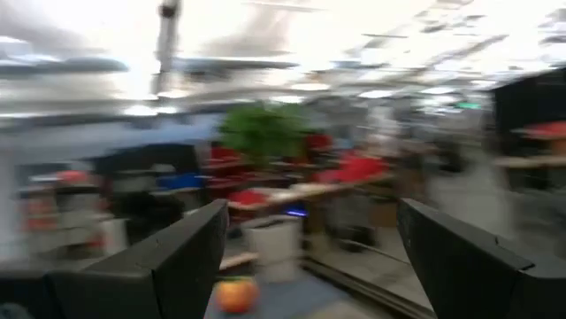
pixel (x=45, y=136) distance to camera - 14.1 ft
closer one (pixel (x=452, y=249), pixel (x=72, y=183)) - Pixel (x=452, y=249)
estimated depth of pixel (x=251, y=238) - 2.3 ft
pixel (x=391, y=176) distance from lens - 11.1 ft
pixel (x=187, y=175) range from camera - 13.8 ft
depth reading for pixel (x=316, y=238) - 12.0 ft
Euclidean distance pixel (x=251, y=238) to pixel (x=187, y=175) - 12.4 ft
